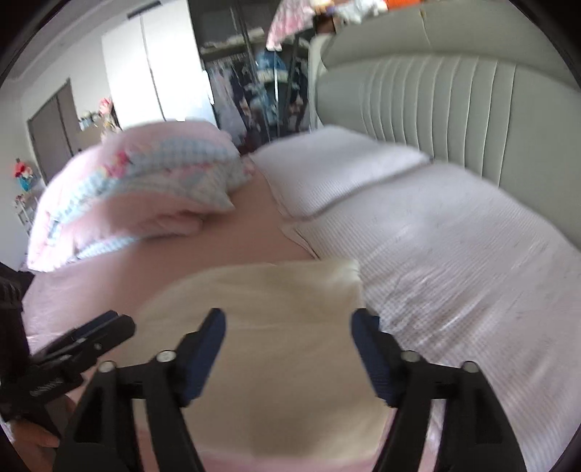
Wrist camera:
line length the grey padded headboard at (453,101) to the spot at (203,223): 68.4 cm
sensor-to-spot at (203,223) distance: 55.9 cm
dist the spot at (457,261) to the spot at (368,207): 19.7 cm
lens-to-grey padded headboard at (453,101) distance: 30.7 cm
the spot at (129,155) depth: 44.3 cm
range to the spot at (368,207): 39.6 cm
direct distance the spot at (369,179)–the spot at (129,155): 61.7 cm
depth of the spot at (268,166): 68.6 cm
